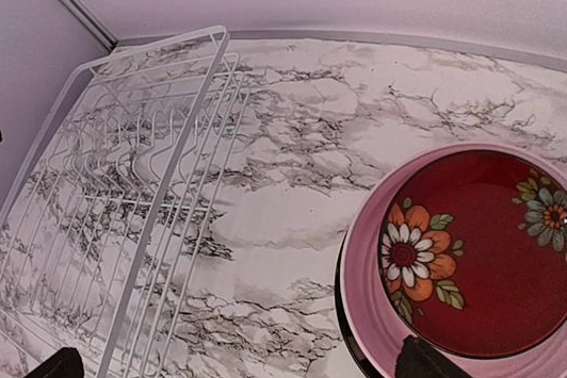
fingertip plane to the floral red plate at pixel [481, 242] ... 0.12 meters
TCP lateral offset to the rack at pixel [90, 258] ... Left by 0.21 meters
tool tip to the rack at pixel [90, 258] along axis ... 0.33 meters
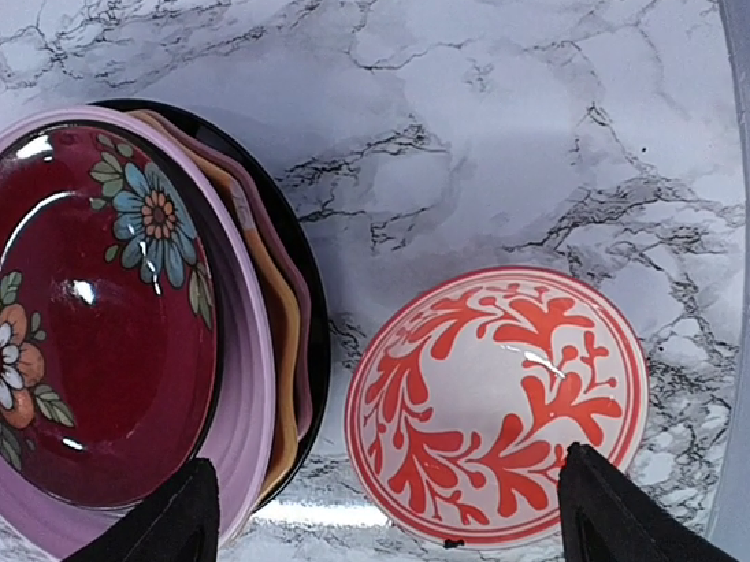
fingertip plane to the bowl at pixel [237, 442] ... 0.04 meters
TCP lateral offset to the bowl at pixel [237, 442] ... Left by 0.05 meters
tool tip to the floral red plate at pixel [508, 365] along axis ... 0.09 meters
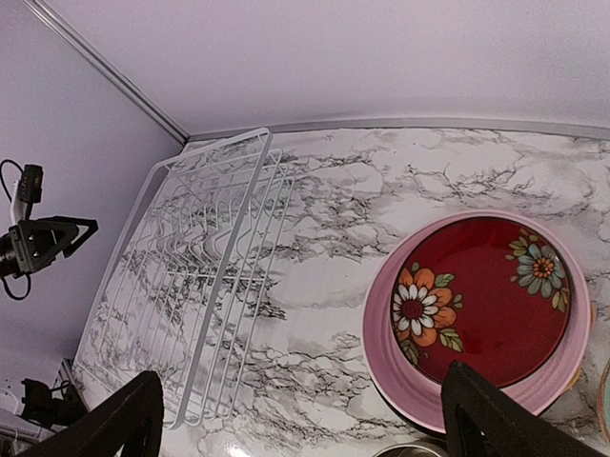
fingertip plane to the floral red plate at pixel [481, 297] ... 0.13 meters
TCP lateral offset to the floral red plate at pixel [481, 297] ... Right by 0.16 meters
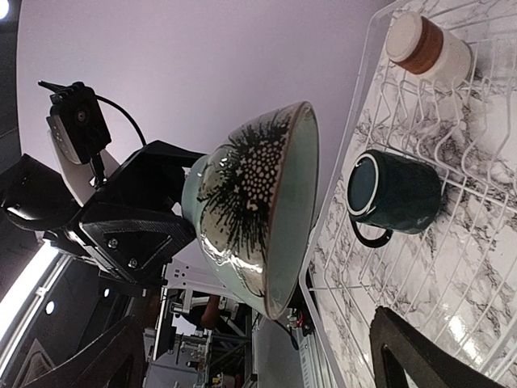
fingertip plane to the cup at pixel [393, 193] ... 0.16 meters
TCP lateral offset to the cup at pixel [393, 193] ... Right by 0.14 meters
